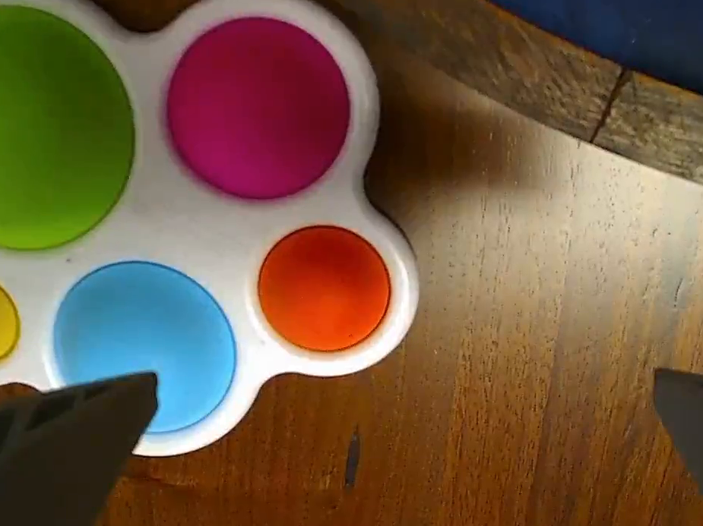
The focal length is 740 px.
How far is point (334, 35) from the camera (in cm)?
17.1
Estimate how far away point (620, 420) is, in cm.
19.9
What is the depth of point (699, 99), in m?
0.131
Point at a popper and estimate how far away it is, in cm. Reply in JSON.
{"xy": [140, 206], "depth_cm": 17.9}
